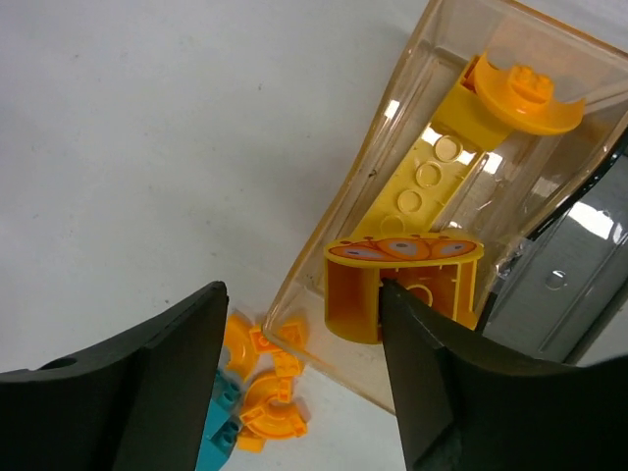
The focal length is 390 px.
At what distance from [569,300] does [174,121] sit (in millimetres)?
245

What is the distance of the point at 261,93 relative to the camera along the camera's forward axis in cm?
21.8

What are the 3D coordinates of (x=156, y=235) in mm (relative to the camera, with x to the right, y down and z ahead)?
(-102, -2, 248)

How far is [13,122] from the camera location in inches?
10.03

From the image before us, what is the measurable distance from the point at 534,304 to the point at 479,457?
17.0cm

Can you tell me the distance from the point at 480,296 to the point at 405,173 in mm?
67

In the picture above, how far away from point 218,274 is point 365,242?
0.378 feet

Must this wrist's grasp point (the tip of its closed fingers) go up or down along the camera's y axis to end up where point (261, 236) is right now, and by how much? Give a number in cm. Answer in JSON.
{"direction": "up", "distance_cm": 2.0}

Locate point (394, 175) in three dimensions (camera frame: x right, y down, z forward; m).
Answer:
(0.037, -0.030, 0.183)

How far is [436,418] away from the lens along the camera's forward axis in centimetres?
8.0

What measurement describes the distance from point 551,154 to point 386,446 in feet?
0.640

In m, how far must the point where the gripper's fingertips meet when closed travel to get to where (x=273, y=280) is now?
0.091

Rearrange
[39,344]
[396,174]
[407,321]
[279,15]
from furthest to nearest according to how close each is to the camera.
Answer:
[39,344]
[279,15]
[396,174]
[407,321]

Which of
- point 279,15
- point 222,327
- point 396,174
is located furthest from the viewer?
point 279,15

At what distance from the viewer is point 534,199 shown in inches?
7.80

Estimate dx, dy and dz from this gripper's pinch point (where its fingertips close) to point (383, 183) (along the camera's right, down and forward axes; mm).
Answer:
(42, -49, 63)

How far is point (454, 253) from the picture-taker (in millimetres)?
143

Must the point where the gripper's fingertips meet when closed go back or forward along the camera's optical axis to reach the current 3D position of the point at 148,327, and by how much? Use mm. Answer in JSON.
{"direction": "back", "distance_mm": 52}

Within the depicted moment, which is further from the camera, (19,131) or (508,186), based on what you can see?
(19,131)

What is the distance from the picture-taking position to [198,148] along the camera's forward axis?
232mm

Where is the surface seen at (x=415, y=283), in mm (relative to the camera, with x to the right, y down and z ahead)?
(37, 17, 144)

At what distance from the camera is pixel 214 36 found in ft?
0.715

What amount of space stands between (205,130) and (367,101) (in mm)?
96

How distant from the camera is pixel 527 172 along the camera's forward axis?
0.645 ft

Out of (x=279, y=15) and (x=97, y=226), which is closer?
(x=279, y=15)

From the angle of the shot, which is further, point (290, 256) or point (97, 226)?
point (97, 226)

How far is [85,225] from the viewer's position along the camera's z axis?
25.8 cm
